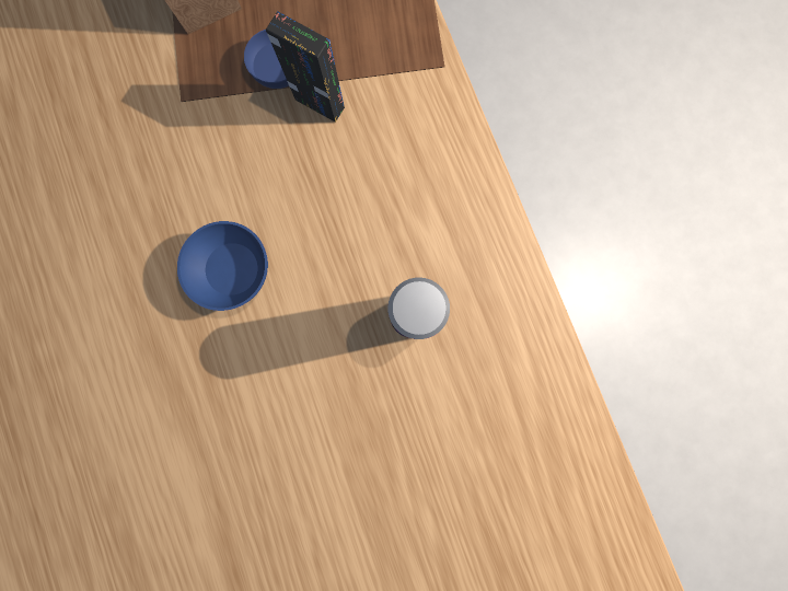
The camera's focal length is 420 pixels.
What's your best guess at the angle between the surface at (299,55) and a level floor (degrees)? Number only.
90
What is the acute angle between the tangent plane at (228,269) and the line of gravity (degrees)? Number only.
90
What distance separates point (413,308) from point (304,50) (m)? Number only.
0.26
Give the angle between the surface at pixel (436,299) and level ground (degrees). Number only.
1
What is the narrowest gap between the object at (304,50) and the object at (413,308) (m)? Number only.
0.22
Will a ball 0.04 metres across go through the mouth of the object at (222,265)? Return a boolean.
true
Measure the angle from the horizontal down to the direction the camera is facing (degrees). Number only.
85
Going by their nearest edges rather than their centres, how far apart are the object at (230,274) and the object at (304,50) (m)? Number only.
0.17
